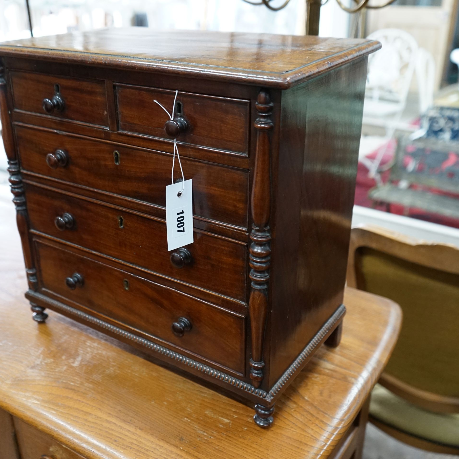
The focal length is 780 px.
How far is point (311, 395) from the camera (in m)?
0.806
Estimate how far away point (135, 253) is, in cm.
79.7
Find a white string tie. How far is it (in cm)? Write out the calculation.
Location: (176, 147)
Edges: (177, 89), (180, 195)
Apparent size = sqrt((180 - 177)^2 + (195 - 89)^2) = 106 px
True size: about 9.7 cm
Distance from the camera = focal length * true size / apparent size = 780 * 9.7 / 106 = 71.4 cm
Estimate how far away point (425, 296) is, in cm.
105.2
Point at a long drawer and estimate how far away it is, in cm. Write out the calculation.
Location: (133, 172)
Edges: (19, 144), (247, 200)
Apparent size = sqrt((247 - 19)^2 + (200 - 144)^2) = 235 px
True size: about 22.8 cm
Distance from the camera = focal length * true size / apparent size = 780 * 22.8 / 235 = 75.7 cm
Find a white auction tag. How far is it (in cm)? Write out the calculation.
Location: (179, 215)
Edges: (178, 248), (181, 181)
Apparent size = sqrt((181 - 178)^2 + (248 - 181)^2) = 67 px
True size: about 6.2 cm
Distance from the camera = focal length * true size / apparent size = 780 * 6.2 / 67 = 72.2 cm
